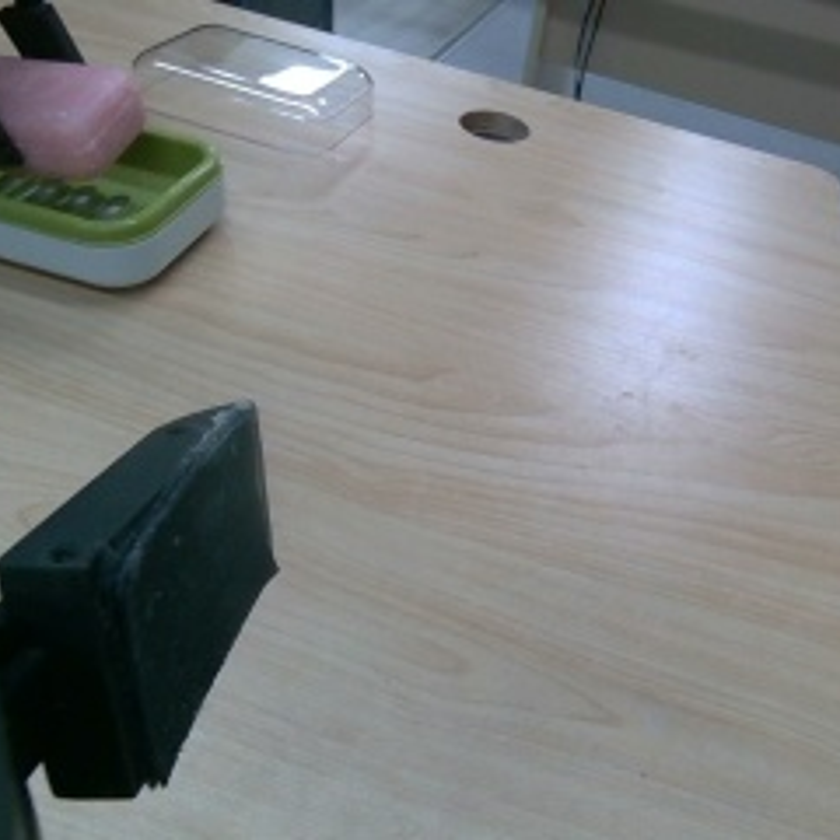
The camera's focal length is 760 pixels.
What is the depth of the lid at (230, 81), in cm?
44.0
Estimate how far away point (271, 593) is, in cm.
24.3
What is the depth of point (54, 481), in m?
0.259
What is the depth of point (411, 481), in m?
0.285
